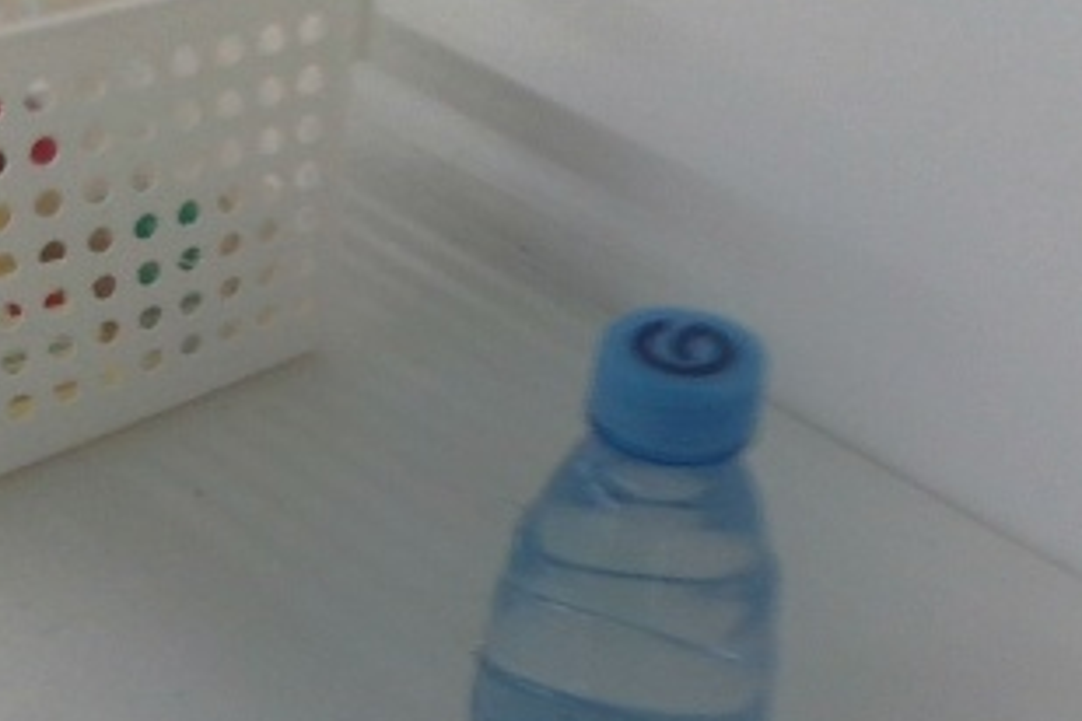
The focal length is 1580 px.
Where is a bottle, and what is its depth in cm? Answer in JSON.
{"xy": [618, 712], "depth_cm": 30.8}
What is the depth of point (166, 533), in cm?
50.9
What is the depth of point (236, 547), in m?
0.51
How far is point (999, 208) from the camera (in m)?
0.48
